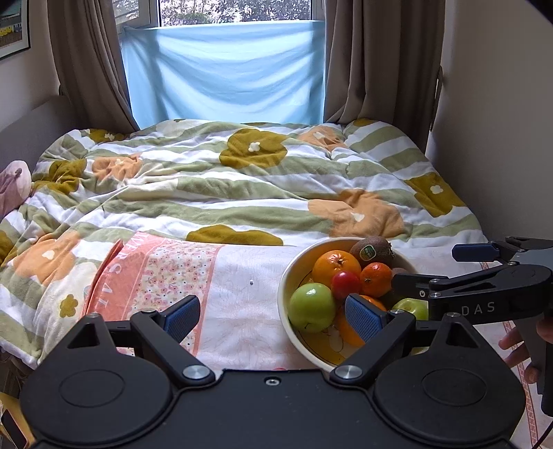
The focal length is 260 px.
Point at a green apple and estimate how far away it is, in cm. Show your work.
Position in the image: (311, 309)
Opposite edges: (287, 307), (335, 307)
Size in the image = 335 - 287 = 48 px
Real size ≈ 5.0 cm
Depth = focal length * real size / size in the image = 260 * 5.0 / 48 = 27.1 cm
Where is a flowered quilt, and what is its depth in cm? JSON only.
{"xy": [202, 181], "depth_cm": 79.5}
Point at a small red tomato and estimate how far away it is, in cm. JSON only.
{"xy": [344, 283], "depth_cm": 25.8}
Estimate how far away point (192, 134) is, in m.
1.042
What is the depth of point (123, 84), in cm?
109.1
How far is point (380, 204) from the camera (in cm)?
71.8
